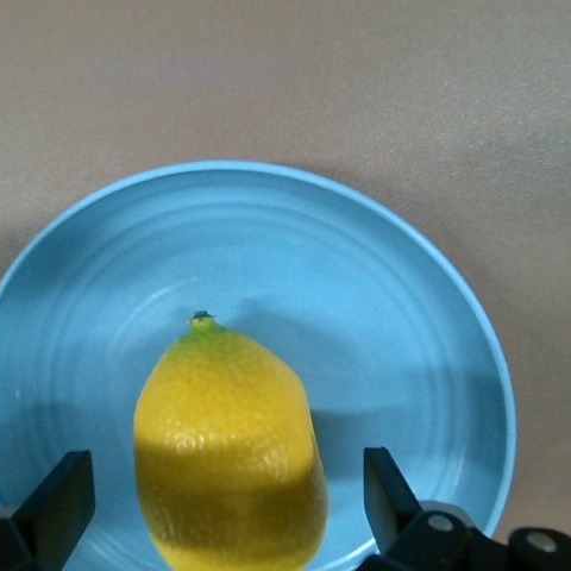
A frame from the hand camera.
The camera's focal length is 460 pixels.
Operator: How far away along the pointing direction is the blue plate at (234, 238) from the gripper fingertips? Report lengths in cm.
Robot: 1.2 cm.
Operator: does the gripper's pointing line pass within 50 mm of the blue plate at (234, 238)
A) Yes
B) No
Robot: B) No
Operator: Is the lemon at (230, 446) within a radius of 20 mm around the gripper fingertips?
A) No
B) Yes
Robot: A) No
